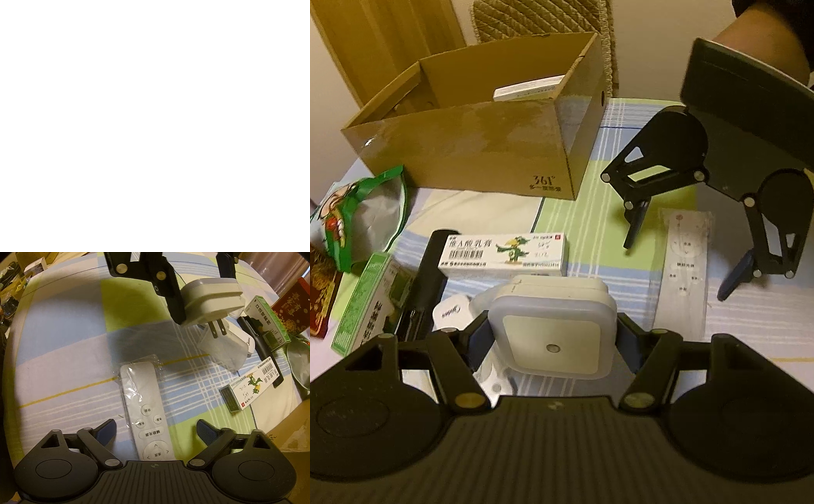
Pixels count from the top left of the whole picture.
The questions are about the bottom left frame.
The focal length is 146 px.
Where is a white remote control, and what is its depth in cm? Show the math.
Pixel: (146, 416)
Opposite edges: (128, 417), (163, 409)
Size in pixels = √((163 − 128)² + (417 − 409)²) = 36 px
Actual size ≈ 3.7 cm
Distance = focal length × actual size / size in pixels = 146 × 3.7 / 36 = 15.0 cm
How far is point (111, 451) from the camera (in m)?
0.140
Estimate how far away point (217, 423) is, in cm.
16.4
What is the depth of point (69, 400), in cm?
14.9
